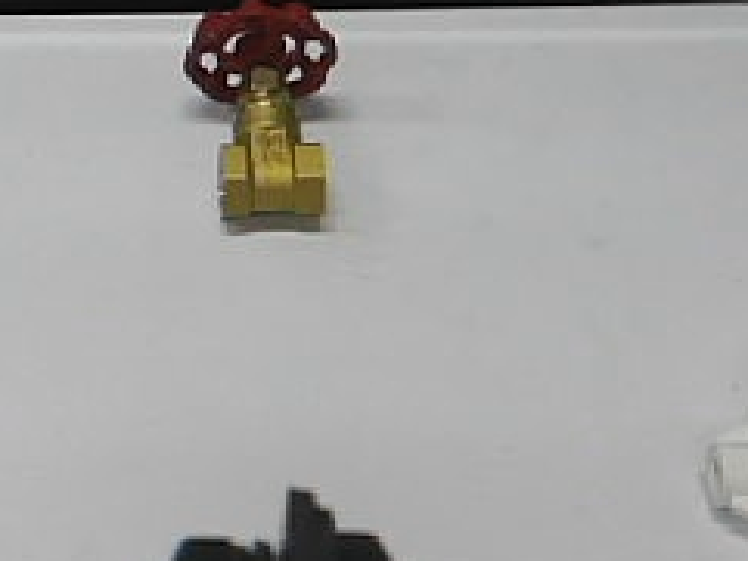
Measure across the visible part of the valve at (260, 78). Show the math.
Real span ≈ 7.2 cm
Endpoints: (260, 1), (260, 212)
Span in pixels = 212 − 1 = 211 px
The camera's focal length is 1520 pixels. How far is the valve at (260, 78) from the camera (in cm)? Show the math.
Distance = focal length × real span ÷ span in pixels = 1520 × 7.2 ÷ 211 = 51.9 cm
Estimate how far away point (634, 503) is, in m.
0.422
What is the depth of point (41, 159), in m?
0.520
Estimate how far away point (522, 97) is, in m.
0.550
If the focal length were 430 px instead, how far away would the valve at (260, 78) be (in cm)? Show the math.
Distance = focal length × real span ÷ span in pixels = 430 × 7.2 ÷ 211 = 14.7 cm
